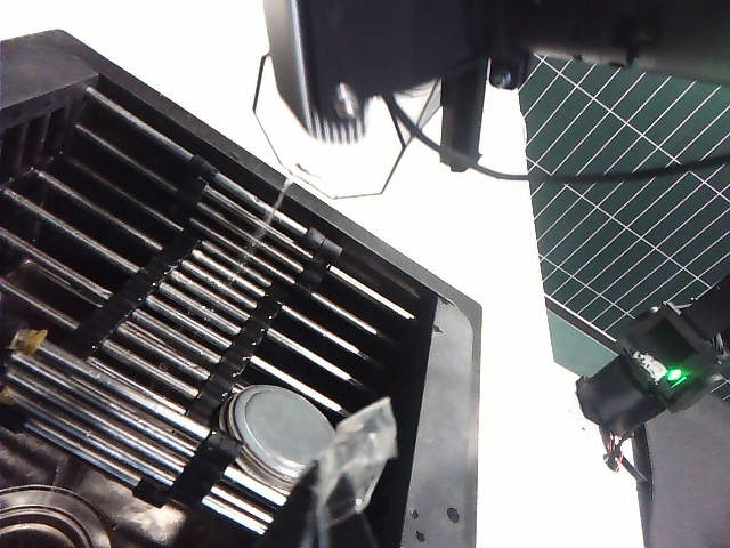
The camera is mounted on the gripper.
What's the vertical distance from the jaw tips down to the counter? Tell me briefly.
To bring its tips level with the counter, the hand must descend 0.136 m.
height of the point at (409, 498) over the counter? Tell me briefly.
Measured up from the counter, the point at (409, 498) is at 0.000 m.
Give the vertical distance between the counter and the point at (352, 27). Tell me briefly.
Measured up from the counter, the point at (352, 27) is at 0.182 m.
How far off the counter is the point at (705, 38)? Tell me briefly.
The point at (705, 38) is 0.232 m above the counter.
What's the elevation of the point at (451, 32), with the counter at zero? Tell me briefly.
The point at (451, 32) is 0.190 m above the counter.
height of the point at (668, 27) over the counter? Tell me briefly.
The point at (668, 27) is 0.228 m above the counter.
